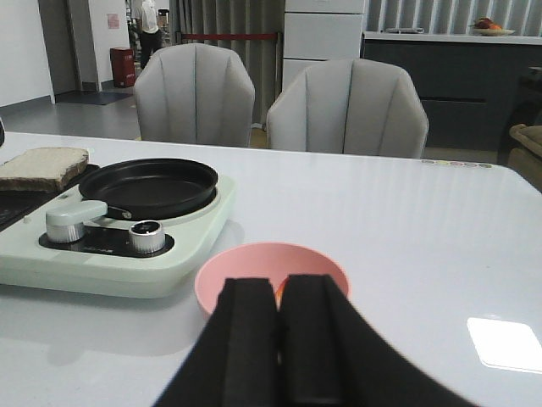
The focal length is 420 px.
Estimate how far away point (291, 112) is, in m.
1.30
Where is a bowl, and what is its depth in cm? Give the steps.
Position in the image: (273, 260)
Endpoints: (195, 284), (337, 263)
Size in the image = √((337 - 195)² + (284 - 263)²) = 144 px
Actual size ≈ 13.4 cm
Depth = focal length × actual size / size in the image = 420 × 13.4 / 144 = 39.1 cm
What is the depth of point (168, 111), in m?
1.77
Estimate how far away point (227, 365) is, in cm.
7.8
